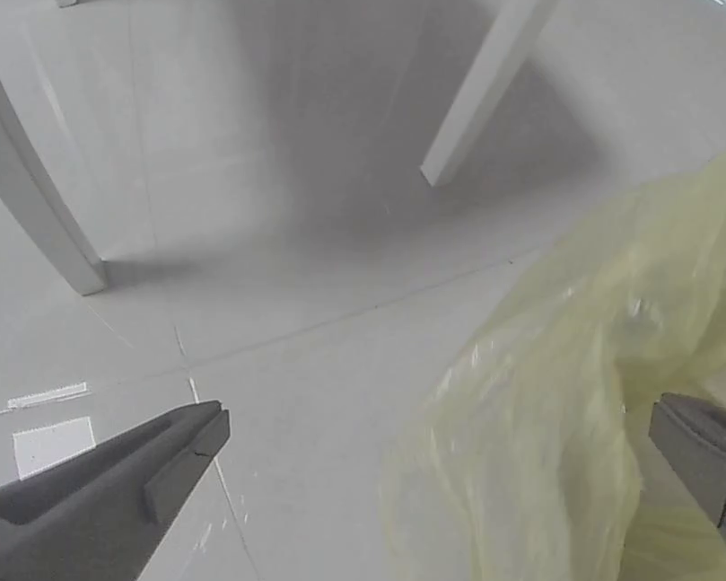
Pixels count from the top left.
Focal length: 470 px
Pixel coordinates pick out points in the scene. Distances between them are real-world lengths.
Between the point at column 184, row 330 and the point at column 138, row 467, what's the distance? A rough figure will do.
0.31 m

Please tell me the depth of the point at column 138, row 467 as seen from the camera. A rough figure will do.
0.07 m

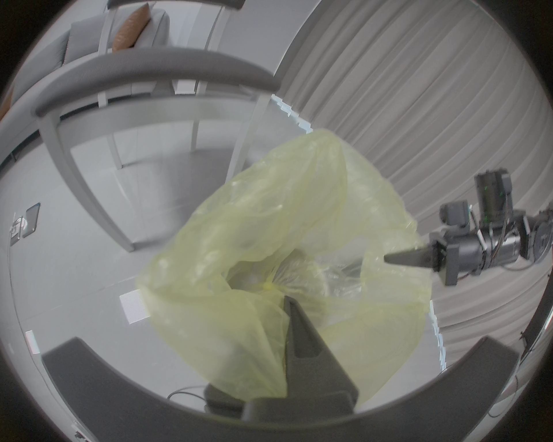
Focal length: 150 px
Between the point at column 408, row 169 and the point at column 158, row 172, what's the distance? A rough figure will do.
1.56 m

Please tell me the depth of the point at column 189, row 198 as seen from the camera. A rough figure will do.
0.49 m

